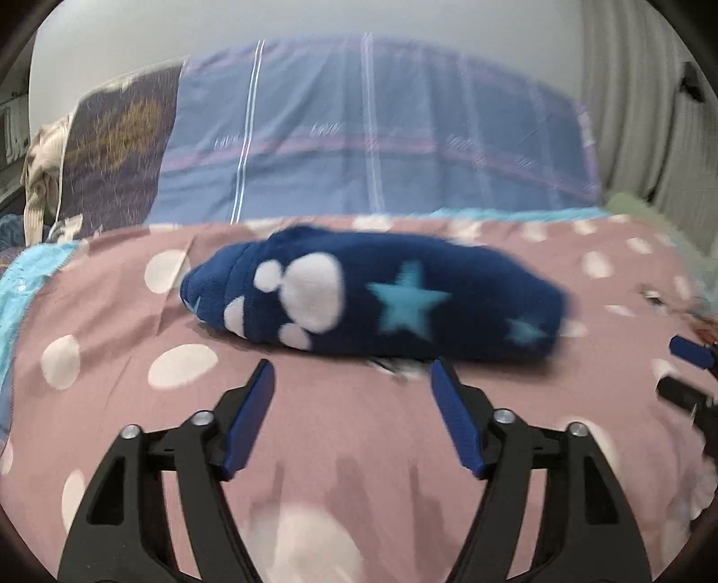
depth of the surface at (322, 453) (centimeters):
15.1
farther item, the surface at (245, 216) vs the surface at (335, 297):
surface at (245, 216)
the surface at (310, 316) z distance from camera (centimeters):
22.7
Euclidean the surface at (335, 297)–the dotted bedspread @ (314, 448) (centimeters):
11.5
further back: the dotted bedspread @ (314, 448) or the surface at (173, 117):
surface at (173, 117)
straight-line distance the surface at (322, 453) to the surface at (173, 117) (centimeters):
83.4
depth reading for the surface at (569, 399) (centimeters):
17.1
